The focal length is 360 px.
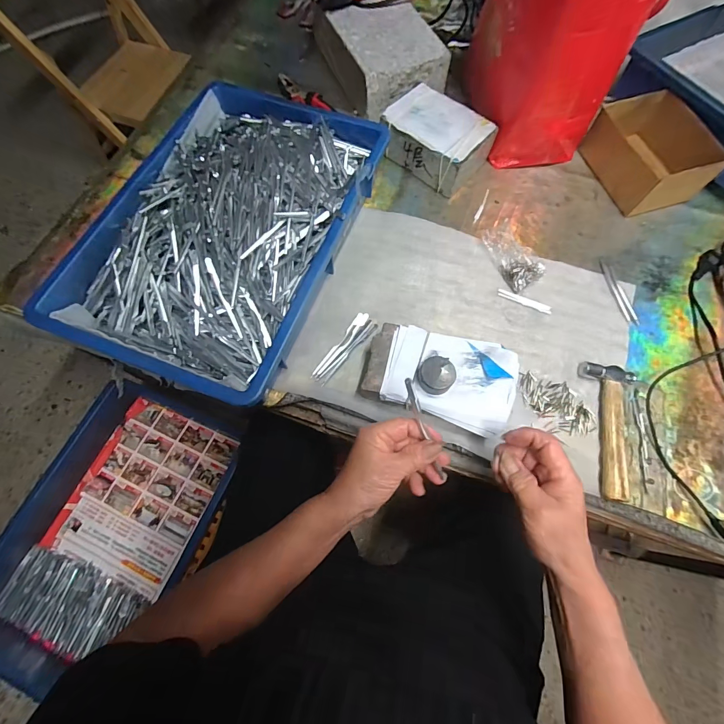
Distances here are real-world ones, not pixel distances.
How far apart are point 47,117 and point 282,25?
0.984m

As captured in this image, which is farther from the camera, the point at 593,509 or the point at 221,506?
the point at 221,506

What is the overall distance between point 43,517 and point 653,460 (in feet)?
2.871

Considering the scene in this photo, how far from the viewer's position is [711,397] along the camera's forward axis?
43.4 centimetres

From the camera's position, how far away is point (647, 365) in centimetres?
44.9

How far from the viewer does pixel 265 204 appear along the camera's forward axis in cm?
44.2

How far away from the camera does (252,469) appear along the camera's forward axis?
579mm

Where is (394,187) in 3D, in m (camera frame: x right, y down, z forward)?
(0.049, -0.264, 0.542)

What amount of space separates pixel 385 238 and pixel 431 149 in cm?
13.5

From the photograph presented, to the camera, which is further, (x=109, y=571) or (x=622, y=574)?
(x=622, y=574)

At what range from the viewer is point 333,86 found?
605mm

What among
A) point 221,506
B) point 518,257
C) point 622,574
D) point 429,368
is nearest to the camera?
point 429,368

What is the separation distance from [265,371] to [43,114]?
1410mm

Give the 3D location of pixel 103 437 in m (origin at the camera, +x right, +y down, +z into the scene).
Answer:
(-0.464, 0.135, 0.643)

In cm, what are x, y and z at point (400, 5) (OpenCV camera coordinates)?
(6.1, -55.7, 55.9)

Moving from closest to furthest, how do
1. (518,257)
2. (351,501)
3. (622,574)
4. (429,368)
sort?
(351,501), (429,368), (518,257), (622,574)

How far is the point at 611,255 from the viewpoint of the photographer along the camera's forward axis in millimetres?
508

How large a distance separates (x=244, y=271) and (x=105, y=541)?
1.733 feet

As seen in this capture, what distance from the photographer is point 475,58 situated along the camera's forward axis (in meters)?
0.542

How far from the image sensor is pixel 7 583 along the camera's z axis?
0.543 m

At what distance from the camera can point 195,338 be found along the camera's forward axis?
16.63 inches

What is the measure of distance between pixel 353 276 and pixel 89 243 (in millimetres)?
316

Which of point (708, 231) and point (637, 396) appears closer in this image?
point (637, 396)
